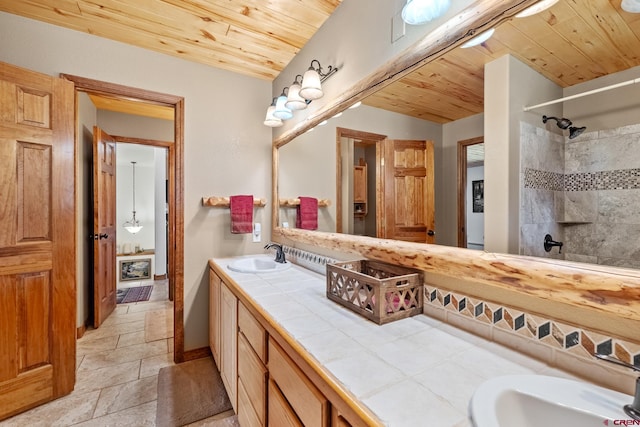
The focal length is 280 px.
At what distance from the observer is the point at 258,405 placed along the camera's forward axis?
3.79 ft

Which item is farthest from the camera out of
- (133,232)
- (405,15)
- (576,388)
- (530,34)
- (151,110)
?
(133,232)

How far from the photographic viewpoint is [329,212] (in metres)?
1.86

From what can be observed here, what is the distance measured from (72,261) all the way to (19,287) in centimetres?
27

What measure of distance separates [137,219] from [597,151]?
258 inches

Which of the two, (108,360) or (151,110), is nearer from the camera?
(108,360)

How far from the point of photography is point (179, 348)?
2.24 meters

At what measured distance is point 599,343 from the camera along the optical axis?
0.67 m

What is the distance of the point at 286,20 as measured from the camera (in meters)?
1.83

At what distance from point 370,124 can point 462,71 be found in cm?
52

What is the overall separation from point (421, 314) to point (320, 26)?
1.88 m

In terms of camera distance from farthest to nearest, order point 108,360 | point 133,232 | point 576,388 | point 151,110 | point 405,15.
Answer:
point 133,232 → point 151,110 → point 108,360 → point 405,15 → point 576,388

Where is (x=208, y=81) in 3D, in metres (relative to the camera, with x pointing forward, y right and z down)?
(2.36, -0.94, -1.12)

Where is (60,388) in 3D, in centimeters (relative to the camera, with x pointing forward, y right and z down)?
(181, -168, 114)

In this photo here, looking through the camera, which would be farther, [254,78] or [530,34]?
[254,78]

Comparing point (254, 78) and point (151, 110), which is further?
point (151, 110)

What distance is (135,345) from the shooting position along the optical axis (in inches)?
98.9

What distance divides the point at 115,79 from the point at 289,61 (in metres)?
1.30

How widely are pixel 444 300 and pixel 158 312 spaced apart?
3402 mm

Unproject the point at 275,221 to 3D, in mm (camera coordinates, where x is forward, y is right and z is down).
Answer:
(2537, -405, 73)

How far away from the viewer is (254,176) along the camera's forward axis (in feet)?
8.31

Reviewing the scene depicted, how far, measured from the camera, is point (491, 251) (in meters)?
0.88

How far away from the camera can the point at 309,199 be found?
211 cm
